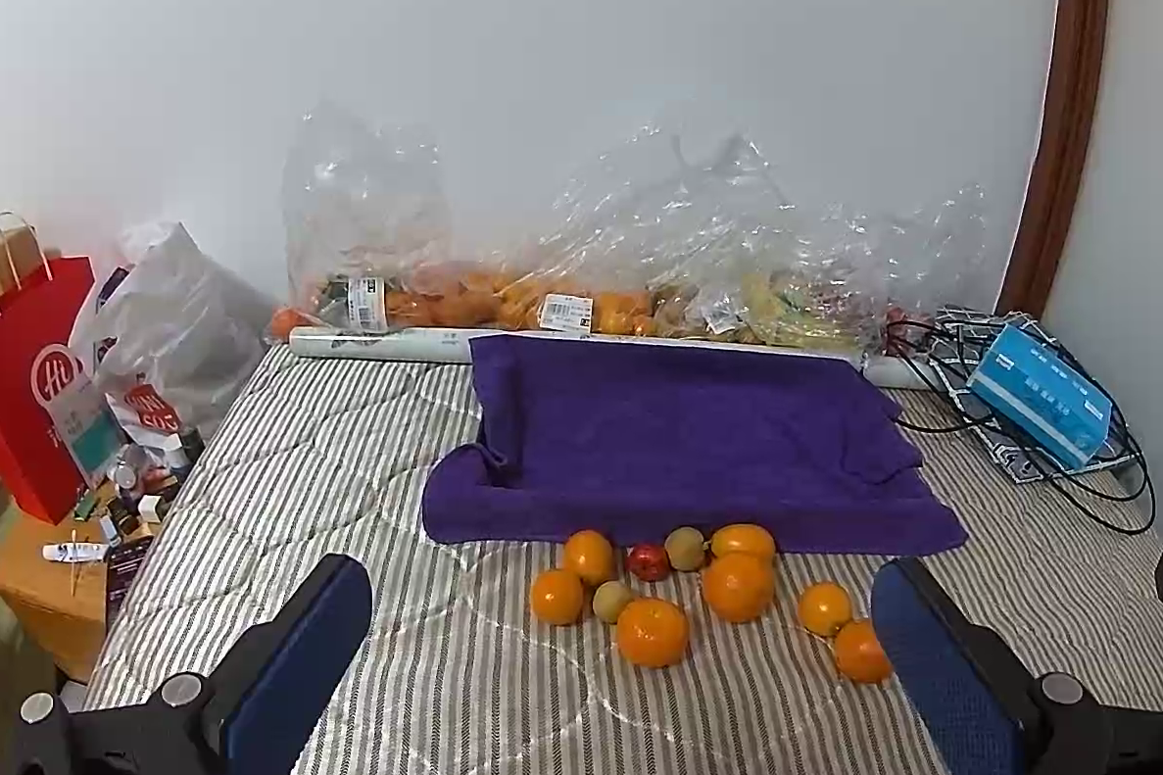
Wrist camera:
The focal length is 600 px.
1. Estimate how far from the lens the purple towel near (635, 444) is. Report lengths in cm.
48.4 centimeters
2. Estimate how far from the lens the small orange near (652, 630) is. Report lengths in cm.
30.9 centimeters
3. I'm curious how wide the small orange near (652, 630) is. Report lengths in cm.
4.0 centimeters
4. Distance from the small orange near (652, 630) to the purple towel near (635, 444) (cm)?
19.5 centimeters
